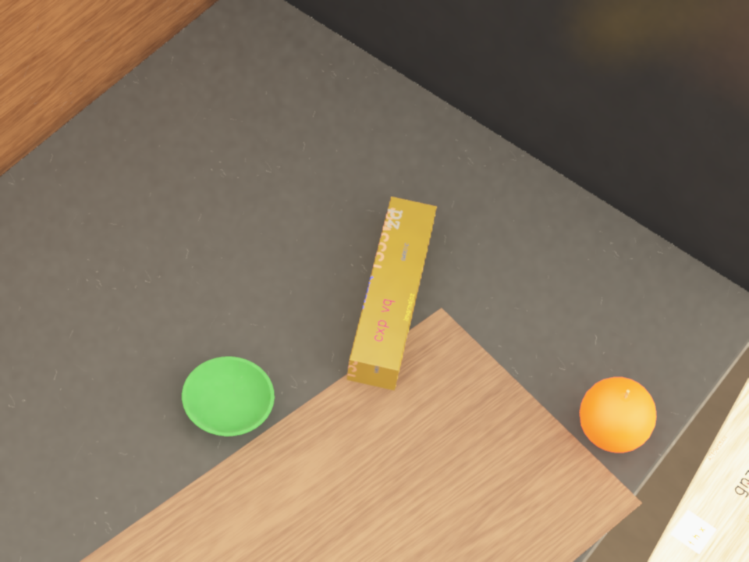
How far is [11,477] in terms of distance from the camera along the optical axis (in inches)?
52.16

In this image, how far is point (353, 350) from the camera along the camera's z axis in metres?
1.385

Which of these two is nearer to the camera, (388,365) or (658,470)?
(388,365)

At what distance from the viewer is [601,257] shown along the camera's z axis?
1.516 metres

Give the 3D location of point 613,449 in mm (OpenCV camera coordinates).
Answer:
(211, 149, 1364)

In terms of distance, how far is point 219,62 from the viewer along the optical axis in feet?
5.311

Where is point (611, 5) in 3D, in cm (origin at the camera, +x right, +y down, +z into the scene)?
(21.2, -24.7, 138.7)

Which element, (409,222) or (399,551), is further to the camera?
(409,222)

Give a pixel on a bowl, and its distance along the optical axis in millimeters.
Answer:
[228,396], 1385 millimeters

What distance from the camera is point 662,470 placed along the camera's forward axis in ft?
5.965

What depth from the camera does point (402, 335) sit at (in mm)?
1399

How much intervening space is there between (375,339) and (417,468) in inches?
4.81

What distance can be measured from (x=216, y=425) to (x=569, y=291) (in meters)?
0.369

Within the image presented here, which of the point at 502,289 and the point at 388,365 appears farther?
the point at 502,289

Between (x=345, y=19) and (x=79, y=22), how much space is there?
299mm

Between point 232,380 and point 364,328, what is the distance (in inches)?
5.03

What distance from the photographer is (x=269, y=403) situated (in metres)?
1.367

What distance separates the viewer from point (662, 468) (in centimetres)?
181.5
